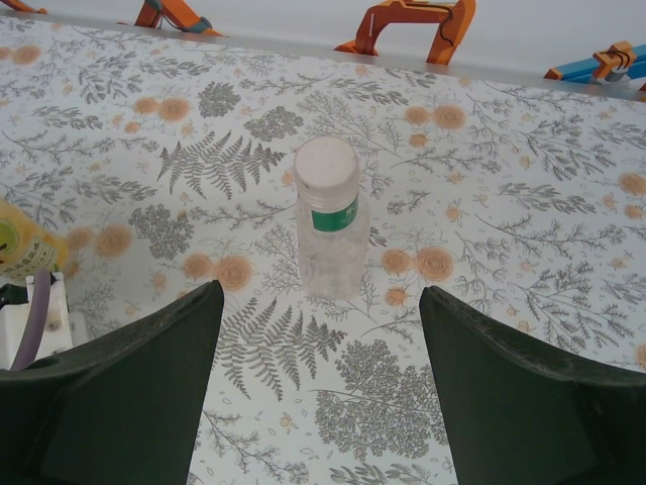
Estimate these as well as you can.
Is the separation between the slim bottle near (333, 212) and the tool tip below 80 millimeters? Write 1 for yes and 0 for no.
0

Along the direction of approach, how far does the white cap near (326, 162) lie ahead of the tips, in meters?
0.110 meters

